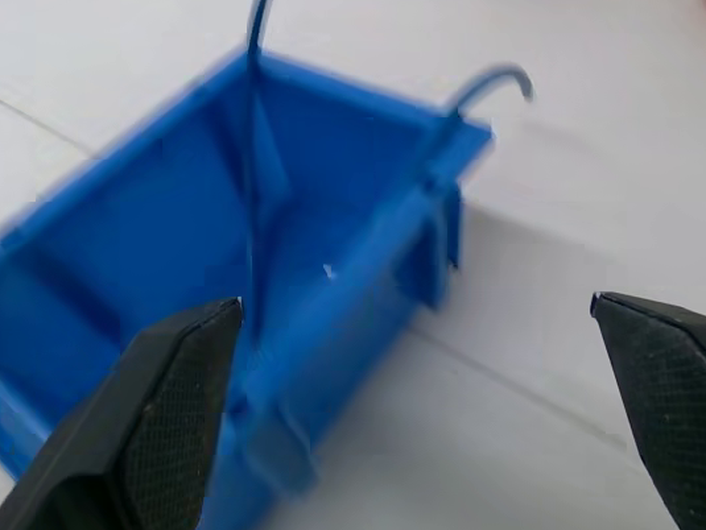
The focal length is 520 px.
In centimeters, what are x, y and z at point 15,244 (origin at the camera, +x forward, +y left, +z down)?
(19.3, 12.4, -0.8)

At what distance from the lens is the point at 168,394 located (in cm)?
6.7

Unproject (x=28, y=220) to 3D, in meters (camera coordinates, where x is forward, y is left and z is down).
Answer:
(0.197, 0.122, -0.017)

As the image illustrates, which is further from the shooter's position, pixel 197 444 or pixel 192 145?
pixel 192 145

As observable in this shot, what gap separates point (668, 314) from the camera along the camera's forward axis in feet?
0.258

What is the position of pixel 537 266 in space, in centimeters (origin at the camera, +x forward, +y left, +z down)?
(24.6, -8.8, 0.1)

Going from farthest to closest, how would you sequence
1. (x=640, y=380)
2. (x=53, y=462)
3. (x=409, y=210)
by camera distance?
(x=409, y=210)
(x=640, y=380)
(x=53, y=462)

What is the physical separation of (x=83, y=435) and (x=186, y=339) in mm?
20

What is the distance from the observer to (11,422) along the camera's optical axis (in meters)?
0.173

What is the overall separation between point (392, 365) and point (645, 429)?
15.4cm

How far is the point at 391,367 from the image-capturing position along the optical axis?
231mm

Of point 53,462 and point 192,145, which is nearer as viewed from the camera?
point 53,462

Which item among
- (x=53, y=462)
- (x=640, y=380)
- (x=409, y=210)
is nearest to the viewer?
(x=53, y=462)

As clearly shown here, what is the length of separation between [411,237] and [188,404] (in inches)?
4.42

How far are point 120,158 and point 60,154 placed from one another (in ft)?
0.677

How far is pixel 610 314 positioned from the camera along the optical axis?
0.094 metres

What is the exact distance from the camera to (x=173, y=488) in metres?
0.067

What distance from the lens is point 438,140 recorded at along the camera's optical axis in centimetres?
18.6

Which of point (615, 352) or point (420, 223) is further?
point (420, 223)

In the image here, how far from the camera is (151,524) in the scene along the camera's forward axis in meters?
0.062

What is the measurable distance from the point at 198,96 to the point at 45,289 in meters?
0.101

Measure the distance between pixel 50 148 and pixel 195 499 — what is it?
38.9 centimetres

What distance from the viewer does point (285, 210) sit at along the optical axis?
10.93 inches
